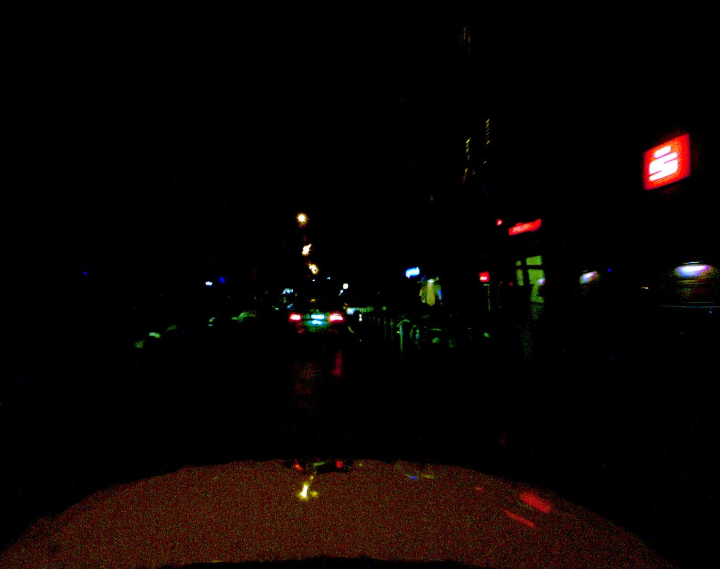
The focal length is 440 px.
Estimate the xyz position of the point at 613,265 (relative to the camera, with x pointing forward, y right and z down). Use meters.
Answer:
(11.40, 5.95, -0.43)

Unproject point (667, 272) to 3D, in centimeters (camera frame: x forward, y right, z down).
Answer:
(1277, 802, -30)

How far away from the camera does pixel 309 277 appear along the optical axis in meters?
16.4

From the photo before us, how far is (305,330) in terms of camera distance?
1627 cm

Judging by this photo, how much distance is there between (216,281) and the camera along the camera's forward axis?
127 ft

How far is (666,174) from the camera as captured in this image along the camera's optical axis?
960cm

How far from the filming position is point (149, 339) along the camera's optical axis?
13404 millimetres

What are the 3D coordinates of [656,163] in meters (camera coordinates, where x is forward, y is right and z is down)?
(9.83, 5.94, -2.43)

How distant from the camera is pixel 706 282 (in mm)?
12308

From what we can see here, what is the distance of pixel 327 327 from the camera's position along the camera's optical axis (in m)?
16.3

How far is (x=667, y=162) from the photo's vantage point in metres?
9.57

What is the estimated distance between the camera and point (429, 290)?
42936 mm
